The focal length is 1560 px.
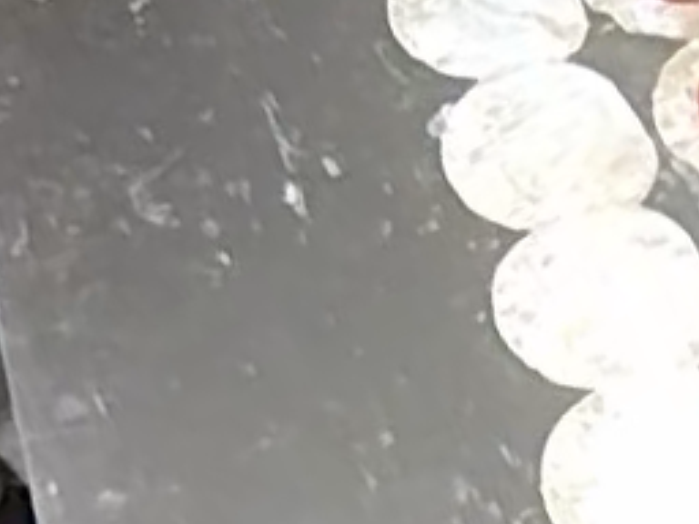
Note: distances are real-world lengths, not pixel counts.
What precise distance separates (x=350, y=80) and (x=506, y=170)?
0.079 metres

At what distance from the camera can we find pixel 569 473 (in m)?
0.547

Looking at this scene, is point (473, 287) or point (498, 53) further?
point (498, 53)

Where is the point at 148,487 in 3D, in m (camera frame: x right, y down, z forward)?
(-0.069, 0.078, 0.554)

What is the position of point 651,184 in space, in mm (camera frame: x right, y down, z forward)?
(120, -31, 613)

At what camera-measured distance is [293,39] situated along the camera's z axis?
66.4cm

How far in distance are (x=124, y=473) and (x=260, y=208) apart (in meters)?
0.120

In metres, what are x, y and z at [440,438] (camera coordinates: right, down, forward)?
(0.033, 0.062, 0.557)

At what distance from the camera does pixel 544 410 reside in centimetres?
56.3

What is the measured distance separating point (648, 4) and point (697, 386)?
7.22 inches

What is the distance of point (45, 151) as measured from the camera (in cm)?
62.9

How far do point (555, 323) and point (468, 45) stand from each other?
0.140 metres

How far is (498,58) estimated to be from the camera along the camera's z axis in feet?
2.135

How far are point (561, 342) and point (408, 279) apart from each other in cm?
6.4

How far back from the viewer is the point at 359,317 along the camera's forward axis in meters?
0.586

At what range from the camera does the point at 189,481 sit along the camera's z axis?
0.554 meters

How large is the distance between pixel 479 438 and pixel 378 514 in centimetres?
4.5

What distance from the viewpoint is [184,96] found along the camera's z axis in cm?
64.5

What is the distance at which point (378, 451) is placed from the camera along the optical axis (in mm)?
557
